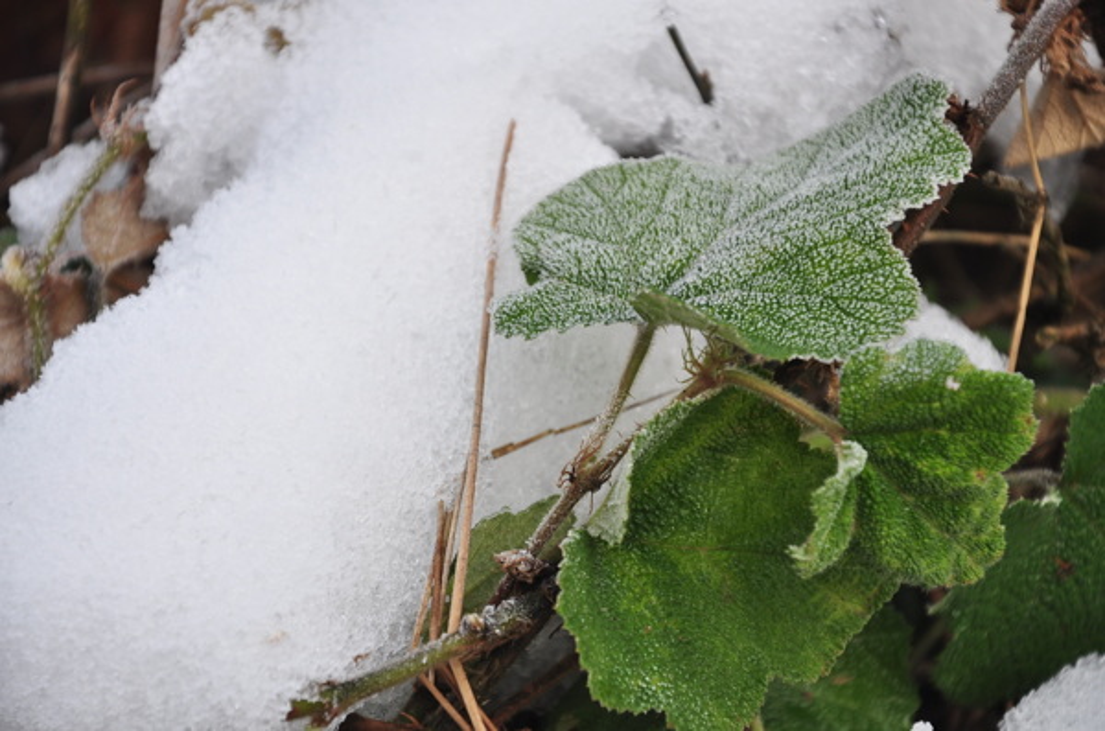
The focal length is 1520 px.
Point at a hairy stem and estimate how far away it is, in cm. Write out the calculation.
Pixel: (422, 660)
Edge pixels: (288, 719), (546, 603)
Size in pixels = √((546 − 288)² + (719 − 603)²) = 283 px
Physical size ≈ 3.4 cm
Depth = focal length × physical size / size in pixels = 1520 × 3.4 / 283 = 18.3 cm
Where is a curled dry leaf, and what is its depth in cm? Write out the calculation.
Pixel: (120, 238)
Edge pixels: (118, 190), (124, 295)
Size in pixels = √((124 − 118)² + (295 − 190)²) = 105 px
Physical size ≈ 1.6 cm
Depth = focal length × physical size / size in pixels = 1520 × 1.6 / 105 = 23.2 cm
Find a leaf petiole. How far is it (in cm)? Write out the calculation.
Pixel: (785, 402)
Edge pixels: (722, 371), (846, 435)
Size in pixels = √((846 − 722)² + (435 − 371)²) = 140 px
Physical size ≈ 1.7 cm
Depth = focal length × physical size / size in pixels = 1520 × 1.7 / 140 = 18.5 cm
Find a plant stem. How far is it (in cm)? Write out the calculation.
Pixel: (481, 396)
Edge pixels: (476, 728), (509, 126)
Size in pixels = √((509 − 476)² + (728 − 126)²) = 603 px
Physical size ≈ 8.1 cm
Depth = focal length × physical size / size in pixels = 1520 × 8.1 / 603 = 20.4 cm
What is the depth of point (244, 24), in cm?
24.2
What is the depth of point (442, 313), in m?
0.213
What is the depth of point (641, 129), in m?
0.244
